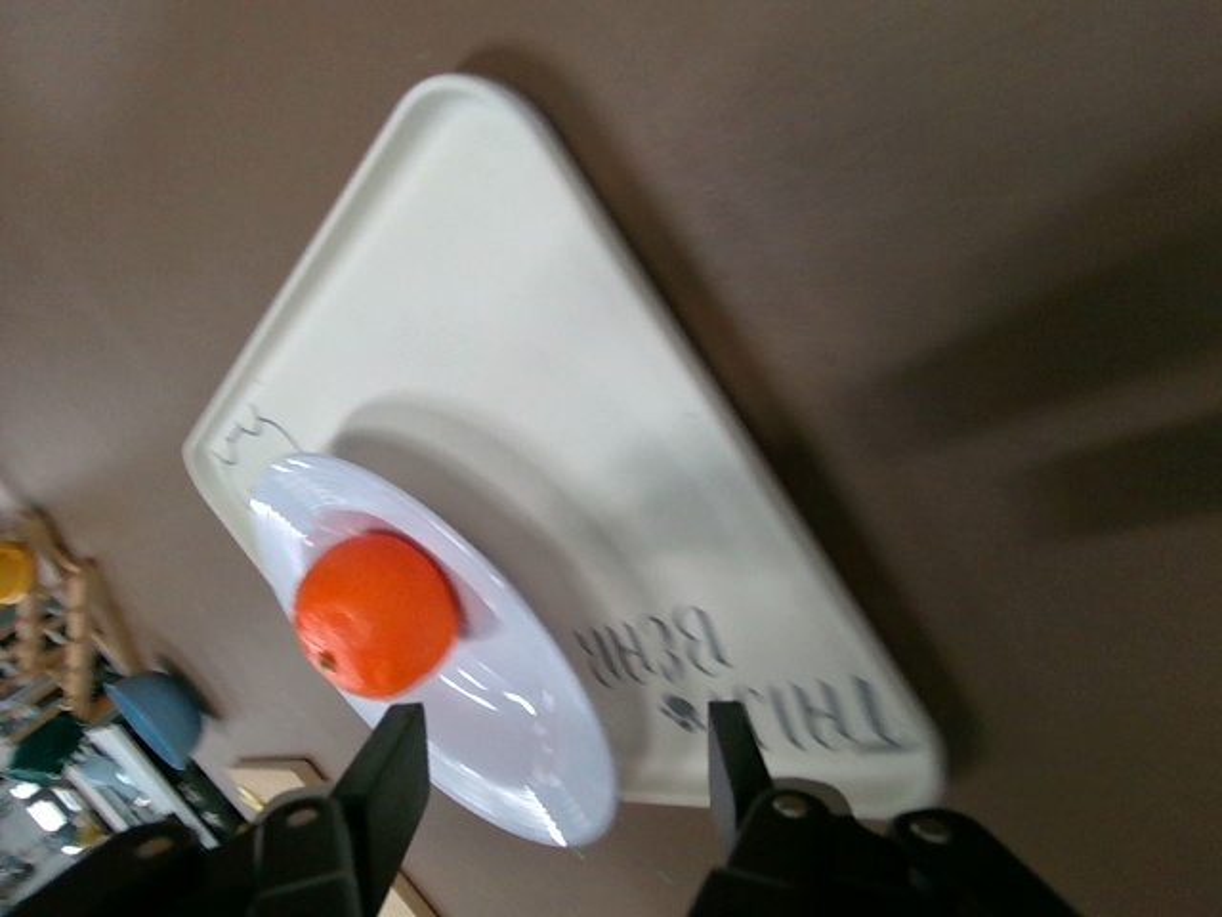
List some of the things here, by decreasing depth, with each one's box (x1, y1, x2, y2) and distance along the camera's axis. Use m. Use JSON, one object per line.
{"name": "wooden rack", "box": [0, 512, 141, 745], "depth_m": 0.934}
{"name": "blue bowl", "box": [105, 671, 202, 770], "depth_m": 0.857}
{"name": "yellow object", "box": [0, 541, 36, 604], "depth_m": 0.854}
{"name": "white oval plate", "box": [250, 453, 617, 846], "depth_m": 0.368}
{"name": "orange fruit", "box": [294, 533, 460, 697], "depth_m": 0.309}
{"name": "white rectangular tray", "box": [183, 76, 941, 818], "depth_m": 0.254}

